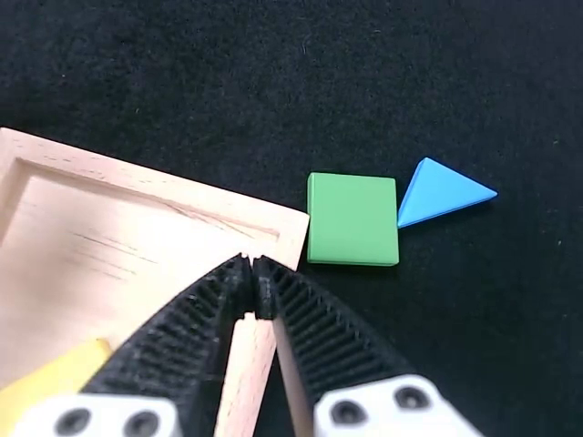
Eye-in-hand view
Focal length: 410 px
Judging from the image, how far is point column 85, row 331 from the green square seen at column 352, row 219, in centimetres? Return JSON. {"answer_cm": 10.7}
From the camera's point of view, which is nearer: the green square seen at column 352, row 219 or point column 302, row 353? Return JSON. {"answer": "point column 302, row 353"}
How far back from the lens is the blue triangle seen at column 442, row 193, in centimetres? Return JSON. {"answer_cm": 17.3}
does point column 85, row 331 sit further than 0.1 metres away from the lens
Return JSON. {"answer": true}
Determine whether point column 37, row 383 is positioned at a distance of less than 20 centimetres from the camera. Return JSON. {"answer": true}
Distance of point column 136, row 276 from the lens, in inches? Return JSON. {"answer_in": 6.1}
